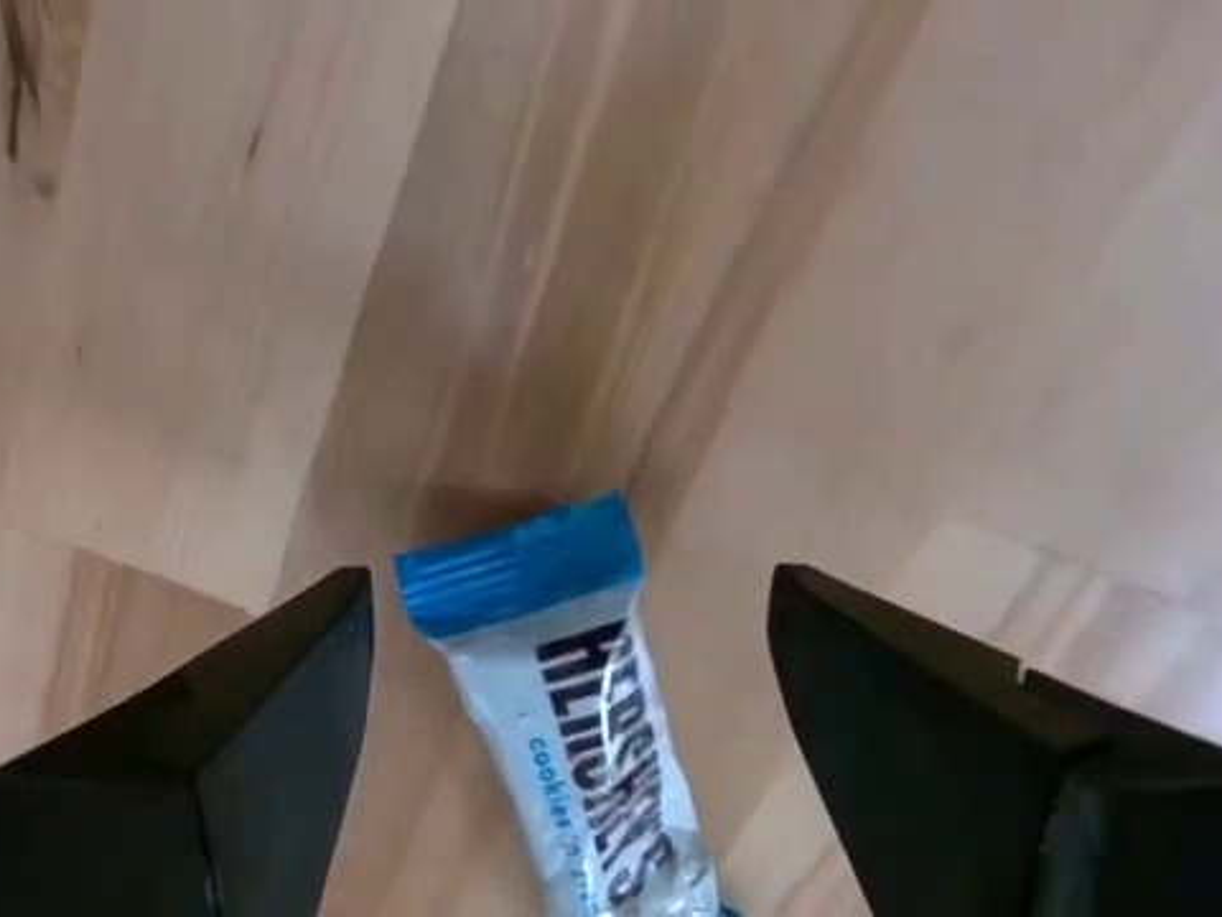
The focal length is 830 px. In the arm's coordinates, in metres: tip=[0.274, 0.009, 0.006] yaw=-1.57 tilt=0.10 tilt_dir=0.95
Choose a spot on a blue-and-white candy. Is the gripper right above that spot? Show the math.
Blue-and-white candy: at (563, 694)
Going straight down, the gripper lands at: (584, 576)
Gap right in the picture ~ -0.002 m
Gap up in the picture ~ -0.017 m
Picture right, in the arm's axes = (cos(yaw), sin(yaw)) = (cos(-1.57), sin(-1.57)) = (0.001, -1.000)
Picture up, in the arm's axes = (-sin(yaw), cos(yaw)) = (1.000, 0.001)
Move = gap right * picture right + gap up * picture up = -0.002 * (0.001, -1.000) + (-0.017) * (1.000, 0.001) = (-0.017, 0.002) m
Goal = tip + move = (0.274, 0.009) + (-0.017, 0.002) = (0.257, 0.011) m
Distance to move = sqrt((-0.017)**2 + 0.002**2) = 0.017 m
Lined up (within 0.02 m)? 0.017 < 0.02, so yes
